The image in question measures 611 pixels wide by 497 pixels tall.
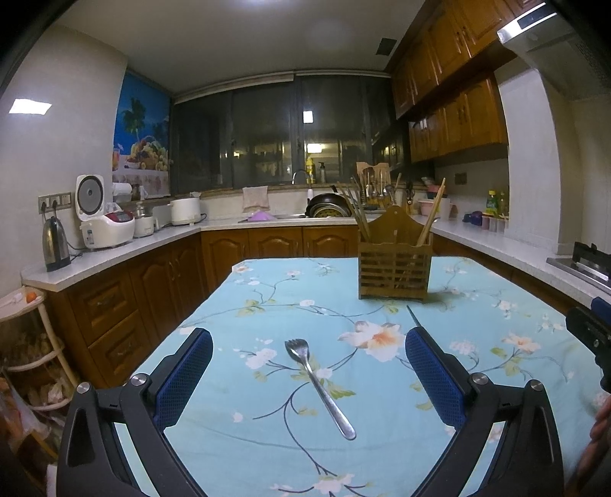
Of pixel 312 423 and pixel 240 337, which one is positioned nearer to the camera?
pixel 312 423

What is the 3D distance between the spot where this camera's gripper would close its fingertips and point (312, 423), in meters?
0.14

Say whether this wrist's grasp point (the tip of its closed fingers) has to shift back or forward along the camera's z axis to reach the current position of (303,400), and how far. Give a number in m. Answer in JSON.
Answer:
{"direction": "forward", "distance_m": 0.091}

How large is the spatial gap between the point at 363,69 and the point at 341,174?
1.16 meters

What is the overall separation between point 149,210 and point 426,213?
2007mm

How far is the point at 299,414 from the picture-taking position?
201 millimetres

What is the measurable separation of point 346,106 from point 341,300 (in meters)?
2.09

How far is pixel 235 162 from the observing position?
202.7 cm

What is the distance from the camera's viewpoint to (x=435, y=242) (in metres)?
1.10

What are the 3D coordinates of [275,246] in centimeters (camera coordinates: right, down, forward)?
(-21.4, -9.8, 149.1)

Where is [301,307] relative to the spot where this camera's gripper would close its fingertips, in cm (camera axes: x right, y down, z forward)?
(-1.5, 5.1, 30.5)

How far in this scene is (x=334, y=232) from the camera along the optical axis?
145.6cm

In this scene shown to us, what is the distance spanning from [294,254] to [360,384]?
1.28 m

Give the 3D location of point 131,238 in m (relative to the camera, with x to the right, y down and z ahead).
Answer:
(-0.981, -0.130, 1.027)

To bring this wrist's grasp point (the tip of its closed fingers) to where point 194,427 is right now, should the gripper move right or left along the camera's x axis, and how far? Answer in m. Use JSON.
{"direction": "left", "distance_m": 0.114}

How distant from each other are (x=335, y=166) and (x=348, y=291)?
5.770 feet

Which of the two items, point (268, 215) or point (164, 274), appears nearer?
point (164, 274)

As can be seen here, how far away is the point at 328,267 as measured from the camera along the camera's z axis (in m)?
0.66

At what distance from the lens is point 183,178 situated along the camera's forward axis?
204.4 centimetres

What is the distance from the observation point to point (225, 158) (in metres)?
2.02

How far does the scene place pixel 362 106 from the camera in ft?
6.05

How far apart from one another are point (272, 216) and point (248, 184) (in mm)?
620

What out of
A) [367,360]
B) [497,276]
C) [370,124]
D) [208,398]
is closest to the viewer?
[208,398]

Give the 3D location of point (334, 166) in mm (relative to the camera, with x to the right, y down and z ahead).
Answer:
(227, -857, 1994)

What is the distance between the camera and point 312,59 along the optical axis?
60.48 inches

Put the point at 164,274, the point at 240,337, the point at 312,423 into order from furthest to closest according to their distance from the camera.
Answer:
the point at 164,274
the point at 240,337
the point at 312,423

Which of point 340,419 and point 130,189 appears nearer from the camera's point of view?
point 340,419
